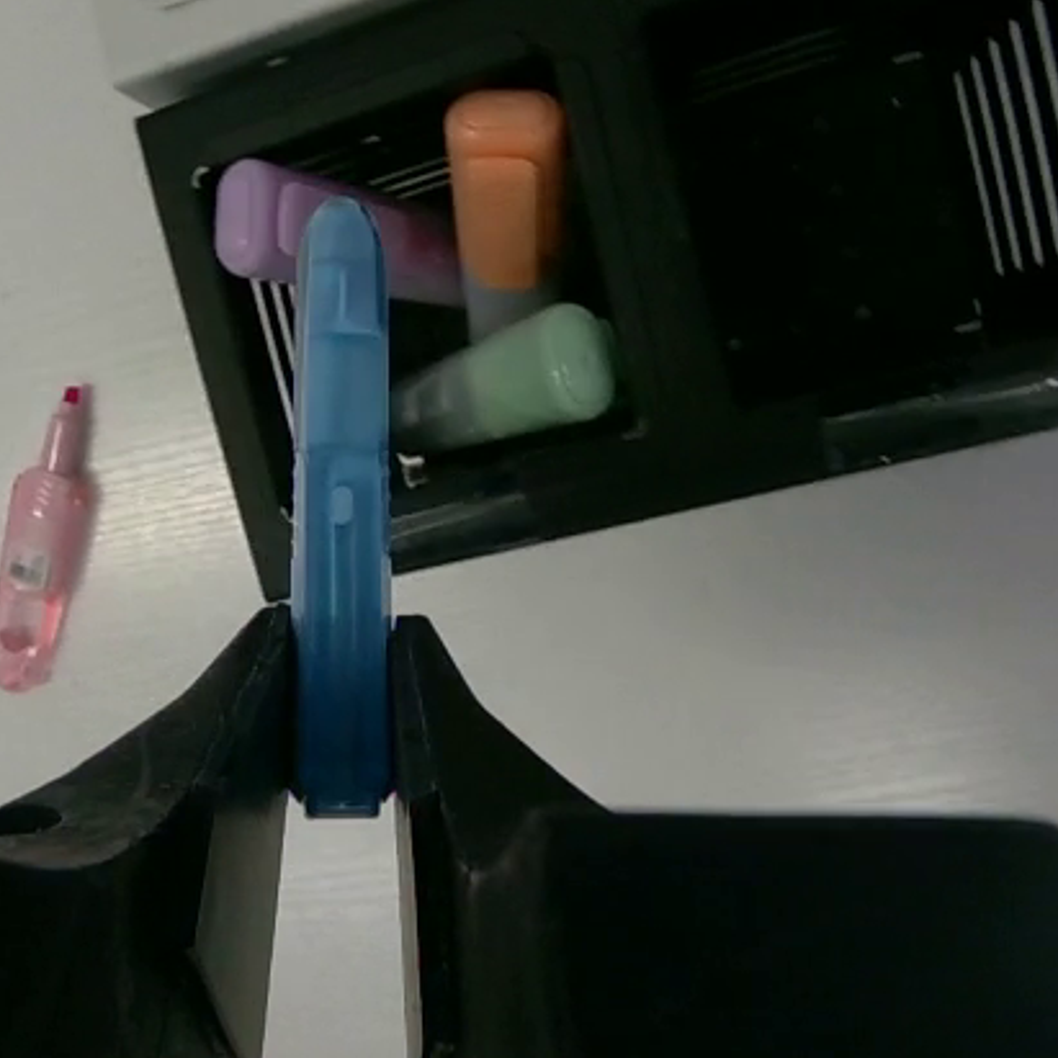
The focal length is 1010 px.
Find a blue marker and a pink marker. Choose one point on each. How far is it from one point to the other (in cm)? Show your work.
Blue marker: pixel (341, 469), depth ~ 13.4 cm
Pink marker: pixel (55, 495), depth ~ 35.9 cm
Difference across the image ~ 11.1 cm
Depth difference = 35.9 - 13.4 = 22.5 cm
Total distance = sqrt(difference across the image**2 + depth difference**2) = sqrt(11.1**2 + 22.5**2) = 25.1 cm
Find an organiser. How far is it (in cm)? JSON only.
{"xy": [879, 140], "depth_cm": 26.9}
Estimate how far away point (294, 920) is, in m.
0.371
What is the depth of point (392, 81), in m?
0.193
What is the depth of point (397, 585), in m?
0.342
